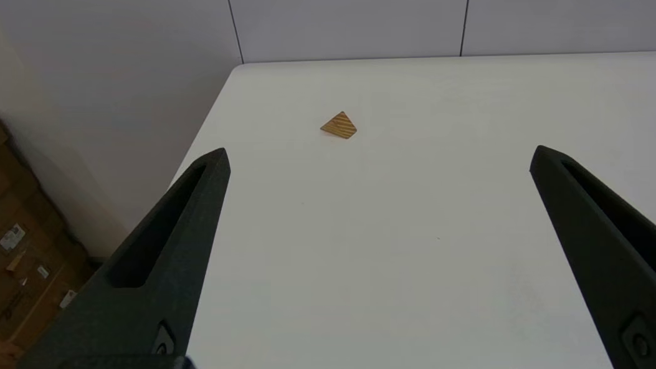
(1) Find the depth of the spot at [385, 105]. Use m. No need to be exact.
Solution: About 0.60 meters
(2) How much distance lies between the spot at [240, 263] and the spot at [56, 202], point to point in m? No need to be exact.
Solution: About 0.95 meters
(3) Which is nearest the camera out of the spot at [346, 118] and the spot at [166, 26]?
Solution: The spot at [346, 118]
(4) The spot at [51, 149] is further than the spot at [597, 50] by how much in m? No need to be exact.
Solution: About 0.30 meters
